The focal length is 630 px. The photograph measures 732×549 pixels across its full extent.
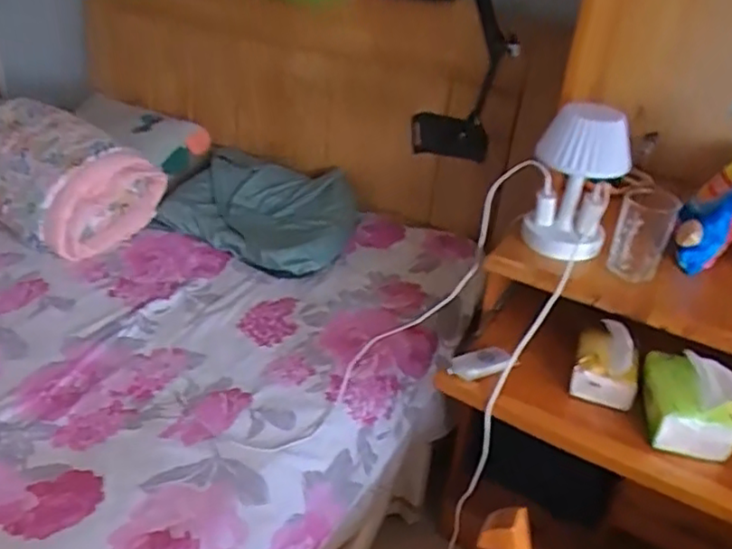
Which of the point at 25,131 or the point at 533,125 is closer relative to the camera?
the point at 25,131

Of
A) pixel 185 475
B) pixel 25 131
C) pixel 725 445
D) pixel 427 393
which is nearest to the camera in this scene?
pixel 725 445

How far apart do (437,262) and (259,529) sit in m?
0.730

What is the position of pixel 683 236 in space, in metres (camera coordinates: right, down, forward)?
(0.497, -0.060, 0.991)

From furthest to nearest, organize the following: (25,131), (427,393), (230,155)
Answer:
(230,155)
(25,131)
(427,393)

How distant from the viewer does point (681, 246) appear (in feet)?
3.250

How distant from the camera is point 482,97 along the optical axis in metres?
0.997

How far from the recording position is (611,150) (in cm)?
93.3

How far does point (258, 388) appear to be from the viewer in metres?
1.067

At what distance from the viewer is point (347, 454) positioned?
1008 mm

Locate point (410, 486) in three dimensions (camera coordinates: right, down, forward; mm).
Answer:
(95, 449, 1343)

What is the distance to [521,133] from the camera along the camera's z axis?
4.878ft

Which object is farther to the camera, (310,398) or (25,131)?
(25,131)

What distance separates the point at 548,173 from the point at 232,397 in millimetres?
624

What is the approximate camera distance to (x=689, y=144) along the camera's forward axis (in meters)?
1.325

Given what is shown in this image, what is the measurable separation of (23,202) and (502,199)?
3.256 ft

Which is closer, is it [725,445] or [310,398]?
[725,445]

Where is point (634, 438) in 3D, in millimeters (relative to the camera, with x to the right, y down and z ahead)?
(372, 227, 877)

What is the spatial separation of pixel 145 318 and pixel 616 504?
92.3cm

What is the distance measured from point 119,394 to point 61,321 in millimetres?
236

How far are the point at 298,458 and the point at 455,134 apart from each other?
1.872 ft

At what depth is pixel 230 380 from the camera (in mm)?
1067

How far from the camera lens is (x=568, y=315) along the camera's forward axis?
37.31 inches
